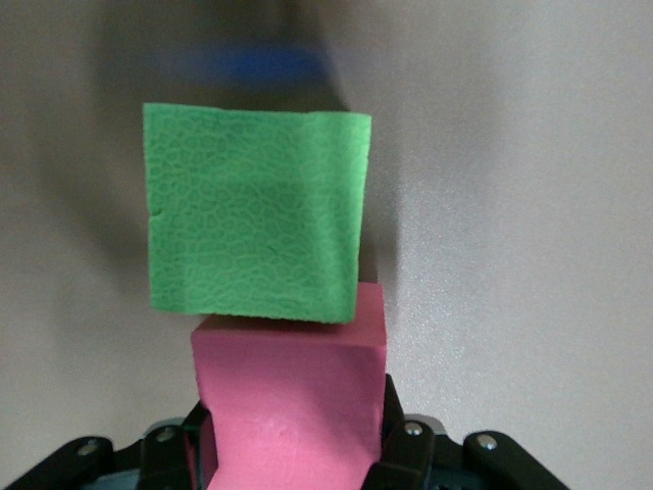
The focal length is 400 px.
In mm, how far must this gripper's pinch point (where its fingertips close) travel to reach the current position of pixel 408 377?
54

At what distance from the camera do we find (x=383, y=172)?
0.165 metres

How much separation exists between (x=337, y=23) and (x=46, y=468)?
168mm

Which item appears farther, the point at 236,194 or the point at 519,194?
the point at 519,194

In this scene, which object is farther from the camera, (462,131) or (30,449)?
(30,449)

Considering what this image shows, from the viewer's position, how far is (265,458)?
4.89 inches

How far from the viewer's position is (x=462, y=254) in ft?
0.568

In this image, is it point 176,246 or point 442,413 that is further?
point 442,413

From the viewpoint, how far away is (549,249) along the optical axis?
17.2 centimetres

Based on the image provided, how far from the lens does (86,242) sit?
6.80 inches

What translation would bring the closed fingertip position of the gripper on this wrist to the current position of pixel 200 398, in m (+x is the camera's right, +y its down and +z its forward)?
(-0.029, -0.013, -0.042)

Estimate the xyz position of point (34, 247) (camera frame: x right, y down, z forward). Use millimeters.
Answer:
(-131, 0, 174)

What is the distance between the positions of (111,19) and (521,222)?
18.6 centimetres

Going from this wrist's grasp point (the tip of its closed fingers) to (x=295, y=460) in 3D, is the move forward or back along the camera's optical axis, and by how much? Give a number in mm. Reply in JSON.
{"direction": "back", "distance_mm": 40}

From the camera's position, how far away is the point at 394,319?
180 millimetres

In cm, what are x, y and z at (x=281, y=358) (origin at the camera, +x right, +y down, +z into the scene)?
(-1.4, 3.2, 11.4)

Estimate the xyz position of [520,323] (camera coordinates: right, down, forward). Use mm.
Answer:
(88, 35, 180)

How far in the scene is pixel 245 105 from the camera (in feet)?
0.523

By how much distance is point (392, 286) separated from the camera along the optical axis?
17.6cm

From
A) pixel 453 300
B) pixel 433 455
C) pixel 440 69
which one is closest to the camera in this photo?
pixel 433 455

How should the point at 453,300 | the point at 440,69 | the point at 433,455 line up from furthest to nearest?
the point at 453,300 → the point at 440,69 → the point at 433,455

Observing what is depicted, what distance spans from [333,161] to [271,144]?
18mm

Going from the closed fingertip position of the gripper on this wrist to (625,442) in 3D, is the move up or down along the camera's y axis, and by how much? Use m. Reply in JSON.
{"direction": "down", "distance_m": 0.037}

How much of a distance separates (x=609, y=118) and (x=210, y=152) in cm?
15.8

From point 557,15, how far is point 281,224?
0.449ft

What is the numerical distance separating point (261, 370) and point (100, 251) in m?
0.105

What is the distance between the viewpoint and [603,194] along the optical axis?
0.167 metres
